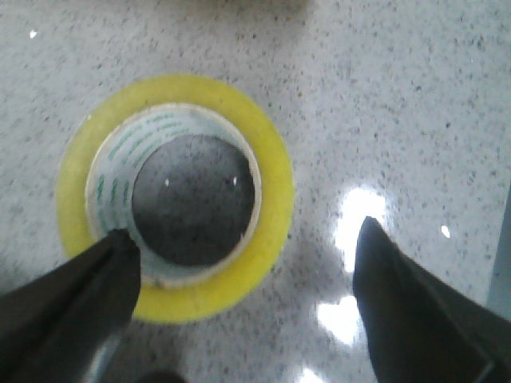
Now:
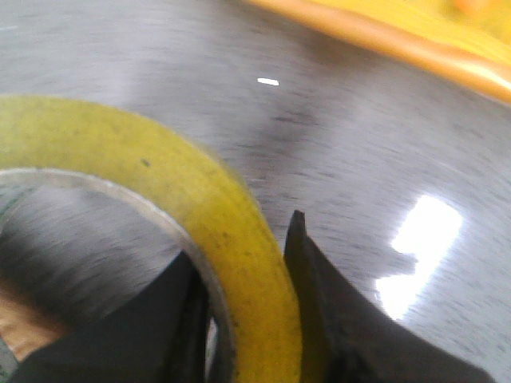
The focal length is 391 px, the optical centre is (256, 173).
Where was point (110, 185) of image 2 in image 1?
moved
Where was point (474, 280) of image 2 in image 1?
hidden
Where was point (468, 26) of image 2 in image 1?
out of view
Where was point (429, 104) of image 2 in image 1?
[197, 24]
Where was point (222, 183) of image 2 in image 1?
moved
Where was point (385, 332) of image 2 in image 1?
on the gripper
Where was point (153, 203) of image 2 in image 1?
moved
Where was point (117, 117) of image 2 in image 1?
moved
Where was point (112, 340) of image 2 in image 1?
on the gripper
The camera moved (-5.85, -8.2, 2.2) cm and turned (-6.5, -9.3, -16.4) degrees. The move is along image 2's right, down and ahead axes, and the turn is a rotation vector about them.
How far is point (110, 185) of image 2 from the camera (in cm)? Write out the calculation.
In image 1: it moved, so can't triangulate
Depth ≈ 8.3 cm
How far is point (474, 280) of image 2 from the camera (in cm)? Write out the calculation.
In image 1: hidden, so can't triangulate
Depth ≈ 19.7 cm
